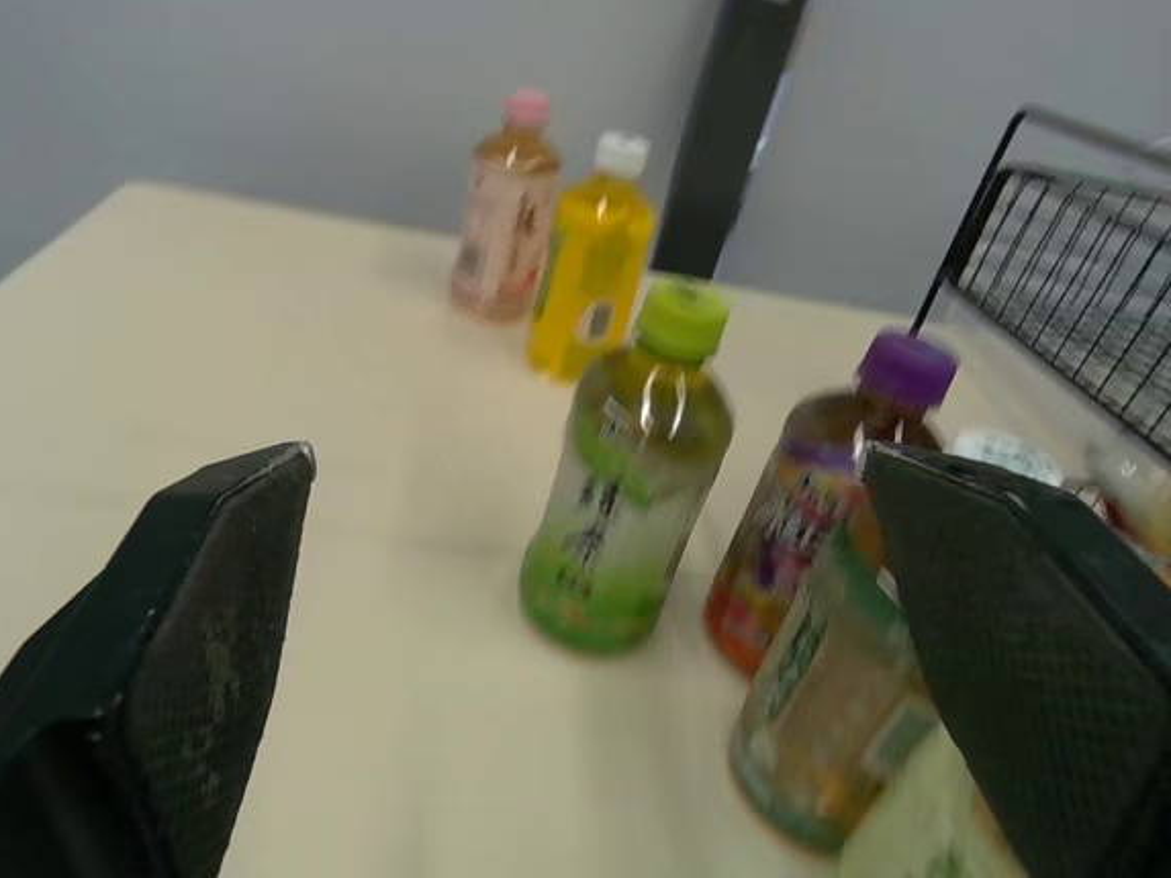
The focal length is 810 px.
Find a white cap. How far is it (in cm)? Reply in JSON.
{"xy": [624, 154], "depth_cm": 45.5}
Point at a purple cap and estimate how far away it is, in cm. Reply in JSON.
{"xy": [906, 368], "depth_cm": 27.3}
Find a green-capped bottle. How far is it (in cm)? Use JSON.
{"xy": [650, 423], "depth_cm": 27.9}
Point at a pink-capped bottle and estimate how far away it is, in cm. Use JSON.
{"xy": [513, 164], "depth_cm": 51.7}
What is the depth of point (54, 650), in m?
0.060
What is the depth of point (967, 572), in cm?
8.0
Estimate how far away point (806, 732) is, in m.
0.255
